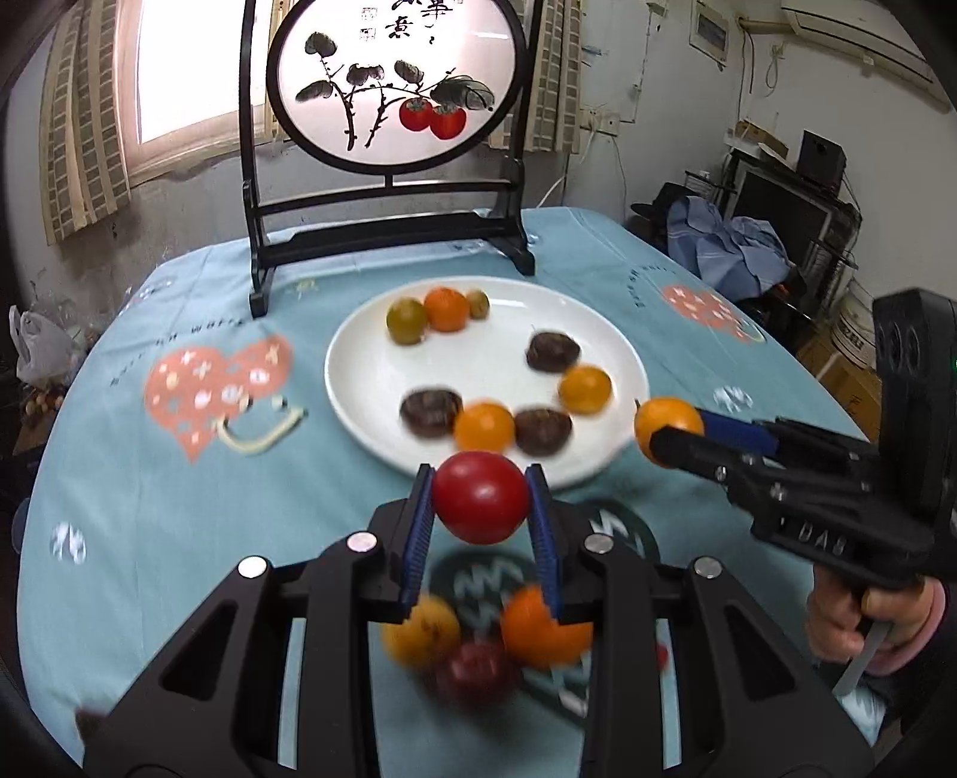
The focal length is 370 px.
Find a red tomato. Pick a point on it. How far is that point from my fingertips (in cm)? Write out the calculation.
Where the fingertips would meet: pixel (477, 475), depth ≈ 13.1 cm
Red tomato: pixel (479, 492), depth ≈ 10.0 cm
Ahead = object depth - fingertip depth = 10.0 - 13.1 = -3.1 cm
Right of the fingertips ≈ 0.1 cm
Down from the fingertips ≈ -0.3 cm
Total distance = sqrt(ahead^2 + right^2 + down^2) = sqrt((-3.1)^2 + 0.1^2 + (-0.3)^2) = 3.1 cm
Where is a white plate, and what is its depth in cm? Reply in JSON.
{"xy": [370, 374], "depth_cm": 29.1}
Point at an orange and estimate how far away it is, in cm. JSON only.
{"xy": [536, 641], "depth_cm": 13.5}
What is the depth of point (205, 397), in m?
0.25
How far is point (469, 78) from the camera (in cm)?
32.0
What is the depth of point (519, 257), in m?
0.47
